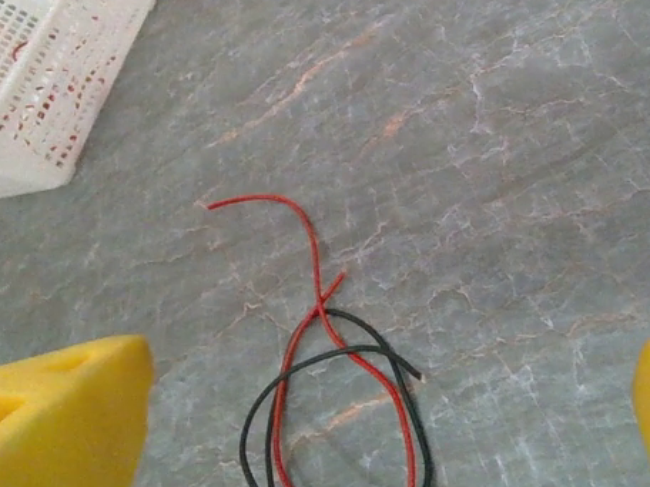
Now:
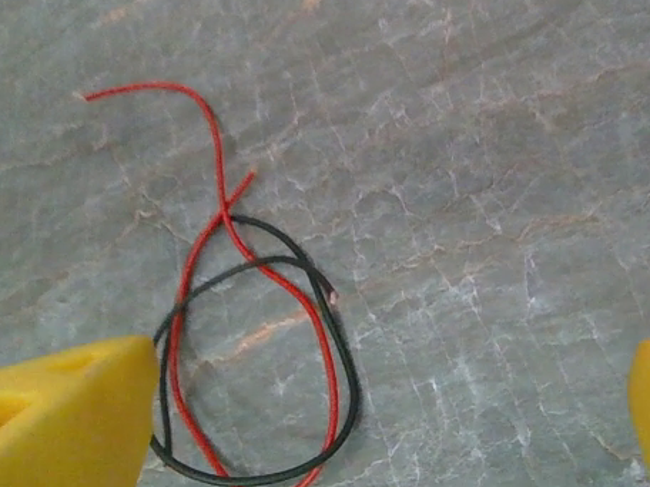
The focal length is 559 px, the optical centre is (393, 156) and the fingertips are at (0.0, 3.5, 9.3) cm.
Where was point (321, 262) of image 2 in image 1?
[401, 350]
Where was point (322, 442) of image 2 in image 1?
out of view
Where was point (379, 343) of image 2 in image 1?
[451, 423]
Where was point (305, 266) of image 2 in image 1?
[388, 354]
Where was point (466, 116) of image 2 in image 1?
[522, 227]
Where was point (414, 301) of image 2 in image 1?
[480, 386]
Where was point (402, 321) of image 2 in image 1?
[471, 403]
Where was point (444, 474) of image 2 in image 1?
out of view
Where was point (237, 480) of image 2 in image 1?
out of view
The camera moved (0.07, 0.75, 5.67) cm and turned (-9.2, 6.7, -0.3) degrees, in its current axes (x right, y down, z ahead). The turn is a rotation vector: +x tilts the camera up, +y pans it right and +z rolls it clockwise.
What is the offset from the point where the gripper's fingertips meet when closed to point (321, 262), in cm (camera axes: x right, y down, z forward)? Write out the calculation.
Match in image 1: (401, 350)
Lens distortion: small
Corrected for the turn = (401, 350) rotated by (9.2, -6.7, 0.3) degrees = (336, 254)
Disparity in x = 336 − 321 = 15 px
Pixels from centre = 336 − 393 = -57 px
Depth = (focal length × move right − pixels from centre × move ahead) ÷ disparity = (559 × 0.07 − (-57) × 5.67) ÷ 15 = (39.13 − (-323.19)) ÷ 15 = 362.32 ÷ 15 = 24.2 cm
Right of the camera = (x − centre x) × depth ÷ focal length = (321 − 393) × 24.2 ÷ 559 = -3.1 cm
Down from the camera = (y − centre y) × depth ÷ focal length = (262 − 156) × 24.2 ÷ 559 = 4.6 cm
From the fingertips = (right, down, depth) − fingertips = (-3.1, 4.6, 24.2) − (0.0, 3.5, 9.3) = (-3.1, 1.1, 14.9) cm
If I closed now, would that point be between the fingertips? no
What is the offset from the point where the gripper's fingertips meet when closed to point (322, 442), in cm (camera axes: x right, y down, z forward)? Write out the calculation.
Match in image 1: out of view, so can't triangulate
Estimated depth ≈ 21.5 cm
Right of the camera = (x − centre x) × depth ÷ focal length = (322 − 393) × 21.5 ÷ 559 = -2.7 cm
Down from the camera = (y − centre y) × depth ÷ focal length = (442 − 156) × 21.5 ÷ 559 = 11.0 cm
From the fingertips = (right, down, depth) − fingertips = (-2.7, 11.0, 21.5) − (0.0, 3.5, 9.3) = (-2.7, 7.5, 12.2) cm
If I closed now, would that point be between the fingertips? no
